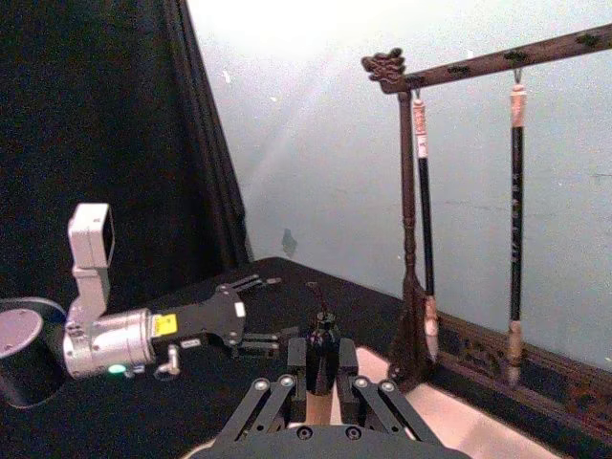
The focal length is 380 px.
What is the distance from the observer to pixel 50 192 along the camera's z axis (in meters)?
0.804

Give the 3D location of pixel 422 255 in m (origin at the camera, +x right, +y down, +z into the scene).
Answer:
(0.185, 0.041, 0.588)

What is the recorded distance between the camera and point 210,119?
0.978 m

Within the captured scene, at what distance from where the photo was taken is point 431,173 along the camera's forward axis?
530mm

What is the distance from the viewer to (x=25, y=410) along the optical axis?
1.710 feet

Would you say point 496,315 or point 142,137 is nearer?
point 496,315

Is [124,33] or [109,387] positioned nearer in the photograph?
[109,387]

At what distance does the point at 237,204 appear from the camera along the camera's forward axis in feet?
3.369

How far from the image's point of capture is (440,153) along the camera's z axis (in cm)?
50.9

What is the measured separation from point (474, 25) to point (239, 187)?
0.708 m

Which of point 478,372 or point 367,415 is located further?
point 478,372

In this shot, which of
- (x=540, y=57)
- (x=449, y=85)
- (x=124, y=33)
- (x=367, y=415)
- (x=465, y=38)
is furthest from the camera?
(x=124, y=33)

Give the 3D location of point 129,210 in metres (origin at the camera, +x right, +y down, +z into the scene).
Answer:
(-0.422, -0.046, 0.908)

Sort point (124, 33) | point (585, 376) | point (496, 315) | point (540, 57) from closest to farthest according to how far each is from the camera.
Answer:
point (540, 57) → point (585, 376) → point (496, 315) → point (124, 33)

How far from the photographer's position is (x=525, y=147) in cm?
42.1

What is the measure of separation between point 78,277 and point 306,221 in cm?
54.4

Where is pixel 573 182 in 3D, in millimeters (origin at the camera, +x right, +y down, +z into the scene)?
(284, -50, 393)

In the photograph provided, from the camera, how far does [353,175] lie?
2.159ft

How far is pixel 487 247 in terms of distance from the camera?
495 millimetres

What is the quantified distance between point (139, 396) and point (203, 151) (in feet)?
2.094

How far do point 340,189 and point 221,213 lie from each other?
1.440 ft

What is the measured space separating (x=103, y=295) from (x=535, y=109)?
1.547 ft

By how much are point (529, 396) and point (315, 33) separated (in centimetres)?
59.0
